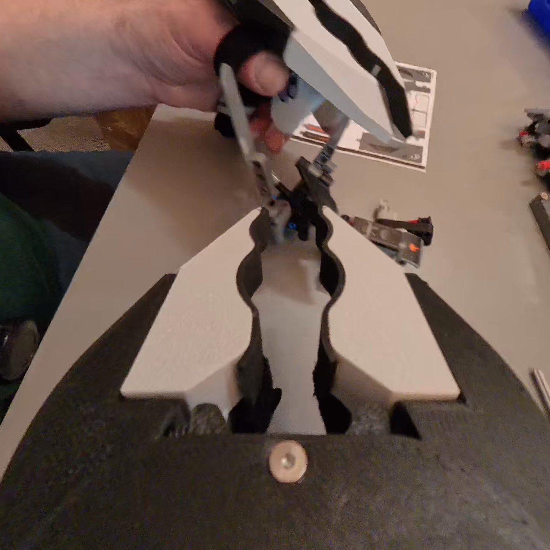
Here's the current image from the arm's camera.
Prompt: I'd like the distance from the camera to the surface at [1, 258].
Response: By my estimate, the surface at [1, 258] is 19.7 centimeters from the camera.

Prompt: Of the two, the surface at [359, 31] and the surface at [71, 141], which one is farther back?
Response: Of the surface at [359, 31] and the surface at [71, 141], the camera is farther from the surface at [71, 141].

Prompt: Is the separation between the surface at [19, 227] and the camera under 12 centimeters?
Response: no

